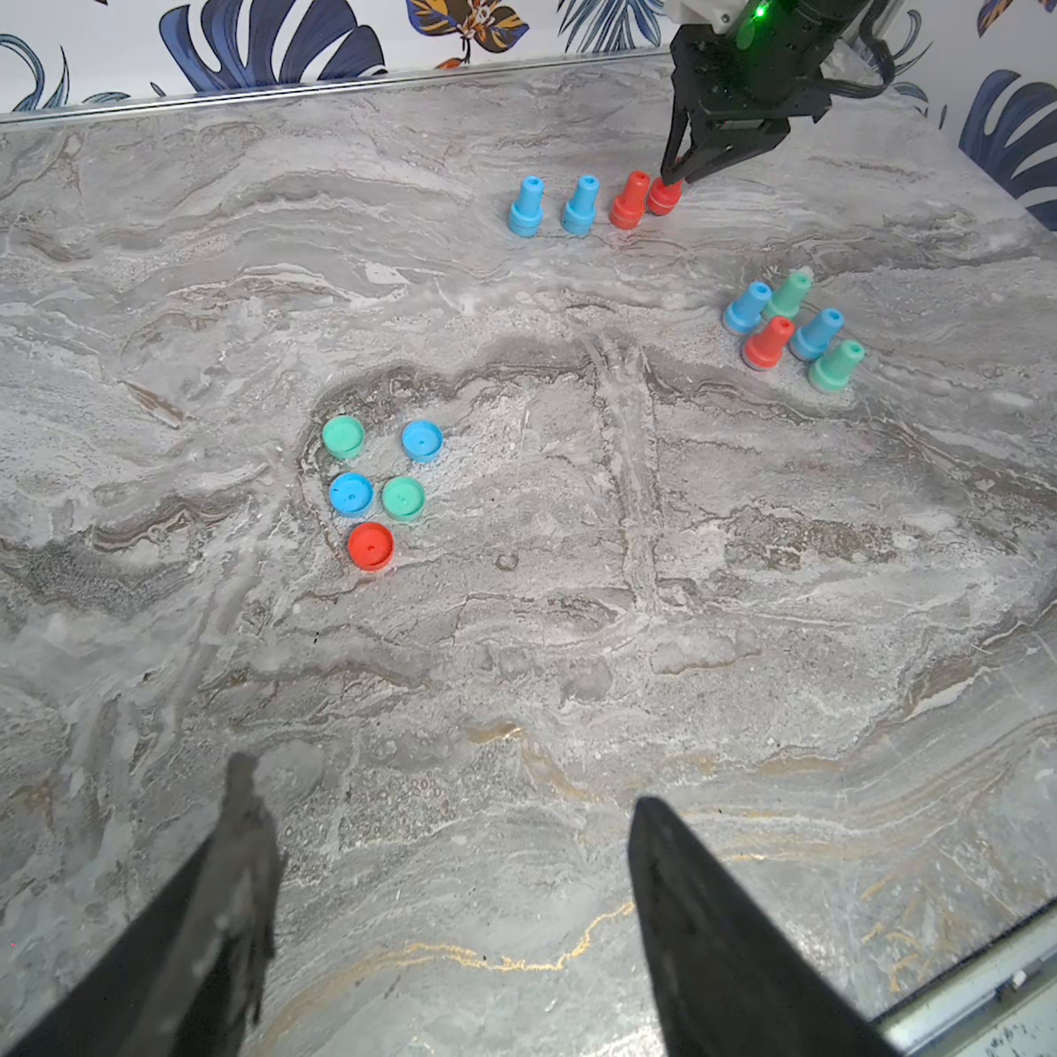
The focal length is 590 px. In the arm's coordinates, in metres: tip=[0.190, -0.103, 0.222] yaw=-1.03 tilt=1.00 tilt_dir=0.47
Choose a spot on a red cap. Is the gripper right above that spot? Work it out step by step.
Red cap: pixel (370, 546)
Going straight down, the gripper lands at: (402, 854)
Gap right in the image ≈ -0.025 m
Gap up in the image ≈ 0.147 m
Image right, in the arm's axes = (cos(yaw), sin(yaw)) = (cos(-1.03), sin(-1.03)) = (0.515, -0.857)
Image up, in the arm's axes = (-sin(yaw), cos(yaw)) = (0.857, 0.515)
Move = gap right * image right + gap up * image up = -0.025 * (0.515, -0.857) + 0.147 * (0.857, 0.515) = (0.113, 0.097) m
Goal = tip + move = (0.190, -0.103) + (0.113, 0.097) = (0.303, -0.006) m
Length of the move = sqrt(0.113^2 + 0.097^2) = 0.149 m
Lined up (within 0.02 m)? 0.149 >= 0.02, so no
